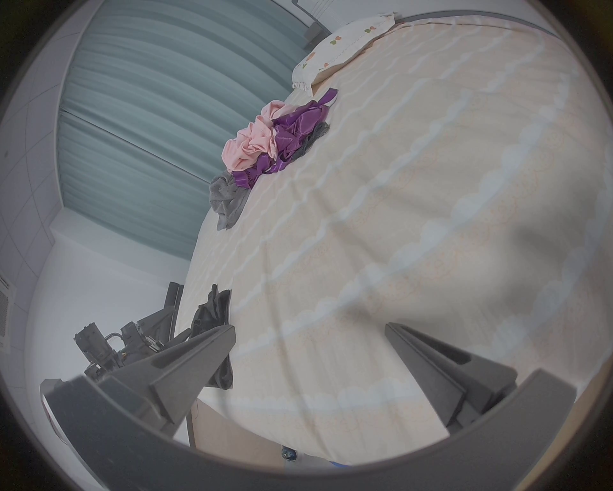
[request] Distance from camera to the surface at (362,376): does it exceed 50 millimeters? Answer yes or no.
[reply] yes
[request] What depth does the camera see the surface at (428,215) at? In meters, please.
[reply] 0.099
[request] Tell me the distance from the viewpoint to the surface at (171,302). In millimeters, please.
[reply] 1966
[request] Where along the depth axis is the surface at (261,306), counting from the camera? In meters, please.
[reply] 0.214
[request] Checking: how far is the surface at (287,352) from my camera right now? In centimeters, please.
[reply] 15.1
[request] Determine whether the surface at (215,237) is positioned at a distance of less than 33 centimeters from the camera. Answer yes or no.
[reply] no
